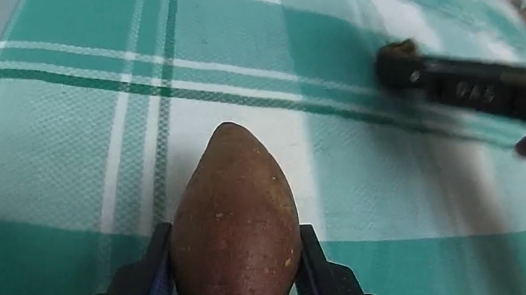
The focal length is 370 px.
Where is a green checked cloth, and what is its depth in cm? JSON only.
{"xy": [182, 7], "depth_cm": 23.3}
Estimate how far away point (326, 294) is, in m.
0.081
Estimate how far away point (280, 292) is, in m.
0.095
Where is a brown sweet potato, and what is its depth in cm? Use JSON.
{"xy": [235, 235], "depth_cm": 9.6}
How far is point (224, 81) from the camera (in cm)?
20.7
